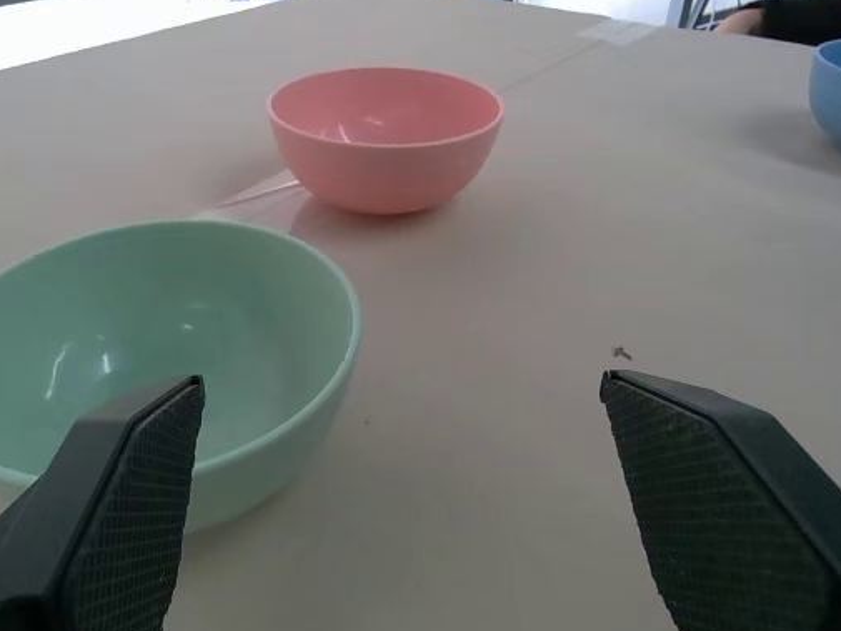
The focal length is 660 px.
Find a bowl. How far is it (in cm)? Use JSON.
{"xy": [428, 125], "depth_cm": 41.6}
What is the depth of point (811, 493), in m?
0.07
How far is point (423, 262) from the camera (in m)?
0.34
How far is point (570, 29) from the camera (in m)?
0.74
